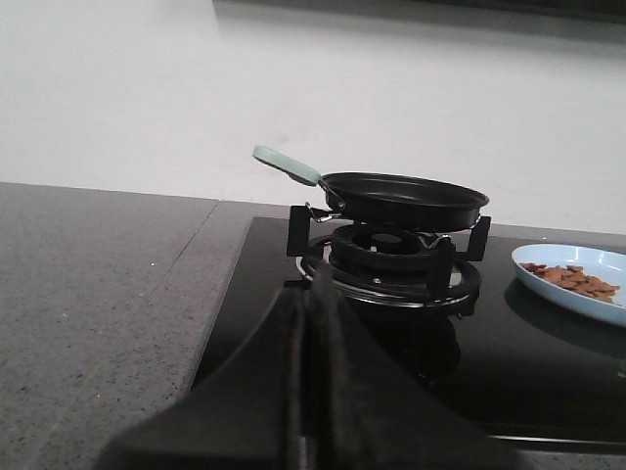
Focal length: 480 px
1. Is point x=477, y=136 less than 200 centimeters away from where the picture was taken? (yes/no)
Yes.
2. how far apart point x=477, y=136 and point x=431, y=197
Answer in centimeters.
26.0 centimeters.
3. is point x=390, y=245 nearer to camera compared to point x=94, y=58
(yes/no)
Yes.
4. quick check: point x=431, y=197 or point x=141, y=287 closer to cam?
Point x=141, y=287.
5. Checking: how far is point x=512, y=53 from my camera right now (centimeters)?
69.6 centimeters.
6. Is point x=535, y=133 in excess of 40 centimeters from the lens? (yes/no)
Yes.
